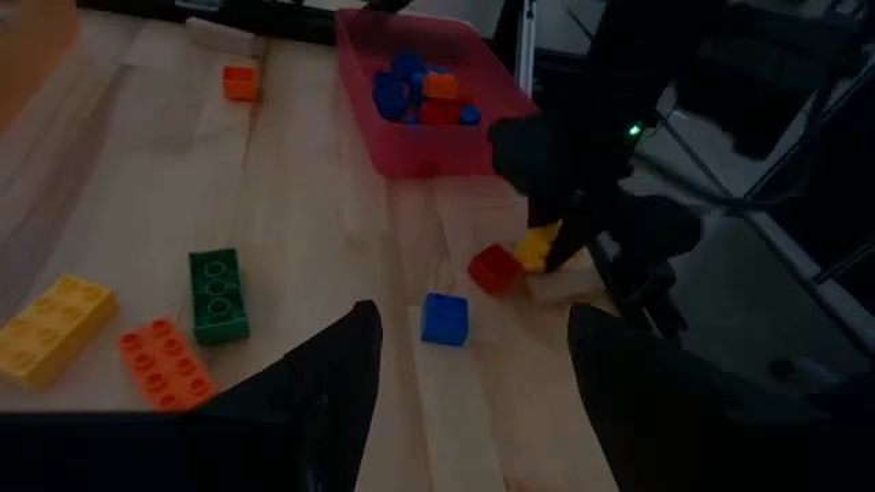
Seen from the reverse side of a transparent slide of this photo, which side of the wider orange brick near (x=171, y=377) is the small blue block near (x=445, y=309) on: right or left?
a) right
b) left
b)
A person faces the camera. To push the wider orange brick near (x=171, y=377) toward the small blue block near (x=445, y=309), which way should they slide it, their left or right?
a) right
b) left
b)
